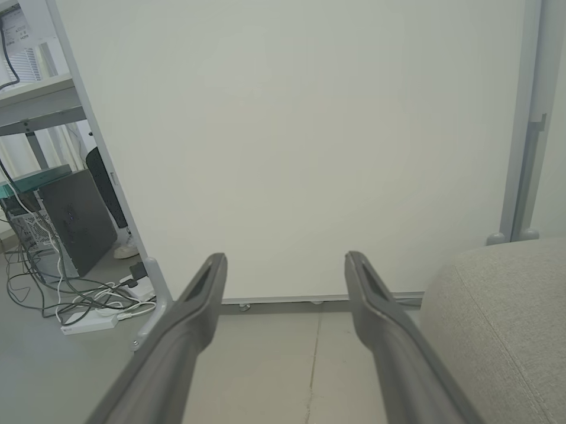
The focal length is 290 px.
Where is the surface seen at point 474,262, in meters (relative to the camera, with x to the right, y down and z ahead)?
(0.276, 0.073, 0.420)

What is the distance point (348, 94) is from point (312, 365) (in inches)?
24.80

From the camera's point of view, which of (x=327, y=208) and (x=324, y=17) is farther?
(x=327, y=208)

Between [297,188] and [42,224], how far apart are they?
3.882 ft

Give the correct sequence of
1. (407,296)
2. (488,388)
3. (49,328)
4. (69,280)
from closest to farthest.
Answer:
(488,388), (407,296), (49,328), (69,280)

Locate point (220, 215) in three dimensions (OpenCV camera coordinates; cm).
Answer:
(-16.8, 1.1, 77.5)

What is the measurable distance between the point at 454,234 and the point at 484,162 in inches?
7.09

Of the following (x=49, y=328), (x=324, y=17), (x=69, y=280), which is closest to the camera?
(x=324, y=17)

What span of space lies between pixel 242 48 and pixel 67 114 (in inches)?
22.93

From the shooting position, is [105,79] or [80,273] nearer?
[105,79]

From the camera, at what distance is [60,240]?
126.4 cm

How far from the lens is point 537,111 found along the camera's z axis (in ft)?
1.925

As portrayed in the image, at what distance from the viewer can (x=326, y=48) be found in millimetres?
595

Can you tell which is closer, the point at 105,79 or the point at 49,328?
the point at 105,79

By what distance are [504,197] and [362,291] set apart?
74.3cm

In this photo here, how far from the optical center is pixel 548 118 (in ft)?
1.927

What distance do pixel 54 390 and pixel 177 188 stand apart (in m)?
0.624

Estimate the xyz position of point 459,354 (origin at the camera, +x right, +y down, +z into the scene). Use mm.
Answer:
(209, 169, 342)

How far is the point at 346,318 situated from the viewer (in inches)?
32.56

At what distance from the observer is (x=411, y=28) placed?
0.564 m

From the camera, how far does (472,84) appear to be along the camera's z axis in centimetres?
58.6

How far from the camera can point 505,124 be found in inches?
23.75

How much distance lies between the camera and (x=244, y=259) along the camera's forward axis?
2.682ft
